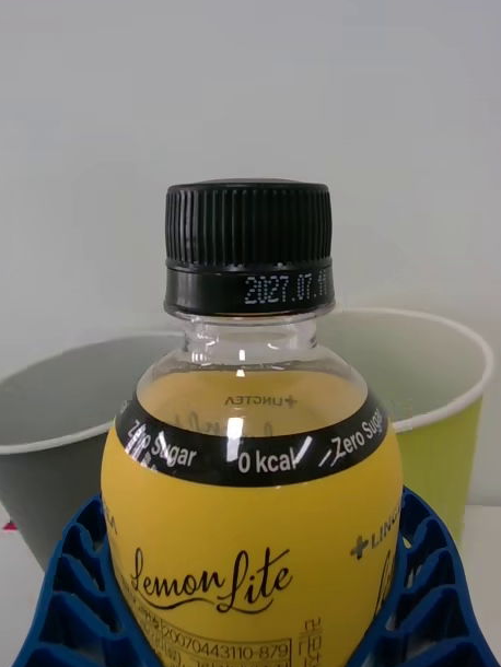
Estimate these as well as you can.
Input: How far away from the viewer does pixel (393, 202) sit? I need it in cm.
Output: 35.8
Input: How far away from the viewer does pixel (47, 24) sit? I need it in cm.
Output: 35.4
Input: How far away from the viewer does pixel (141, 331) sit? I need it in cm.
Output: 43.9
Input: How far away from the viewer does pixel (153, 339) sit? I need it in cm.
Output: 41.8
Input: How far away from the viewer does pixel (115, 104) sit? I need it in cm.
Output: 36.7
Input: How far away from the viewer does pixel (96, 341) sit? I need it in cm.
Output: 42.6
